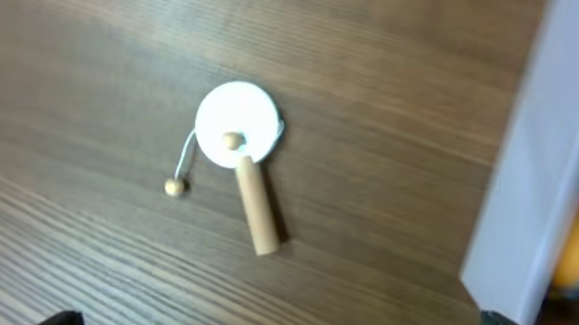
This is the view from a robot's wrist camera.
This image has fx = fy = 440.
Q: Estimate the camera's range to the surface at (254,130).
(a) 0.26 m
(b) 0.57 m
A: a
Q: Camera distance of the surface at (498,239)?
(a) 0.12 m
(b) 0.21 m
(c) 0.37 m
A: b
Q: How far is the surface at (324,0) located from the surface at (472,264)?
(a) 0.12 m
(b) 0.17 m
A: b
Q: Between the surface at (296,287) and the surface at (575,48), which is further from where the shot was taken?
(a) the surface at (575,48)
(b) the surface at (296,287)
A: b
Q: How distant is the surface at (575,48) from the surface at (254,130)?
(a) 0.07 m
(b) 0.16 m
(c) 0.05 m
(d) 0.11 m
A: b
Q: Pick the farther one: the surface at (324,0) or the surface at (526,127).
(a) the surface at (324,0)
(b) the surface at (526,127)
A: a
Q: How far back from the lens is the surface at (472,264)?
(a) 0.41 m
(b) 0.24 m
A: b
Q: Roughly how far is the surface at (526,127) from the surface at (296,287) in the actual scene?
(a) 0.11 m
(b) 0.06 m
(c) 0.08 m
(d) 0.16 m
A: d
